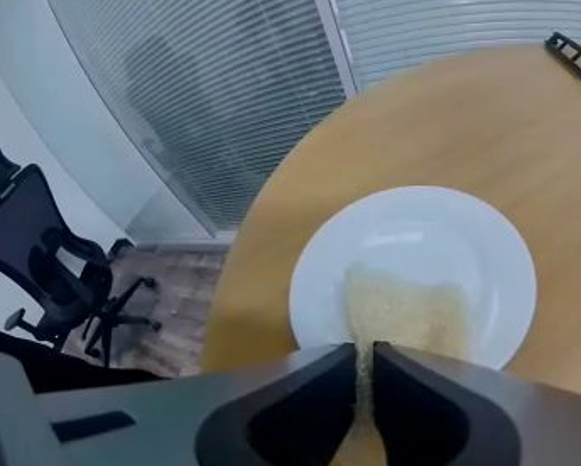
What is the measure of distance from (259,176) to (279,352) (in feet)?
3.230

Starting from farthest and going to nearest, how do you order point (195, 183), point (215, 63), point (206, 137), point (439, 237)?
point (195, 183) > point (206, 137) > point (215, 63) > point (439, 237)

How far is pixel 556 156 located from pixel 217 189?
1278 millimetres

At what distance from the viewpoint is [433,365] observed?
0.249 ft

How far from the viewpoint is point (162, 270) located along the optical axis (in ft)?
5.843

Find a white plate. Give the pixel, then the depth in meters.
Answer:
[495,254], 0.117 meters

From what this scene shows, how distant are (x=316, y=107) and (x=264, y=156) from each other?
313 mm

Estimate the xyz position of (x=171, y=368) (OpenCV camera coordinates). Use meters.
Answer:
(-0.607, 0.648, 1.193)

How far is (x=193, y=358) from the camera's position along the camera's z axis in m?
1.173

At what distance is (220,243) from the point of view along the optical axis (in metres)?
1.593

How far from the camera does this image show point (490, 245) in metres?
0.122

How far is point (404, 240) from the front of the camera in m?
0.157

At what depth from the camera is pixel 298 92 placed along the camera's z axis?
0.732 m

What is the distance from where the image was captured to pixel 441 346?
10.8 cm

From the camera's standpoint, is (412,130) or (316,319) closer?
(316,319)

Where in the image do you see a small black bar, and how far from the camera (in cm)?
(571, 58), 20.1 cm

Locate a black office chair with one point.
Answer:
[39,250]

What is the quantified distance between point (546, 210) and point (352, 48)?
65.3 cm

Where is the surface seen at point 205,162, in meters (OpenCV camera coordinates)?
(-0.386, -0.304, 1.144)

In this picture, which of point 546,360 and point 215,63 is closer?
point 546,360

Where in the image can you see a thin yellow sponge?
(406, 308)
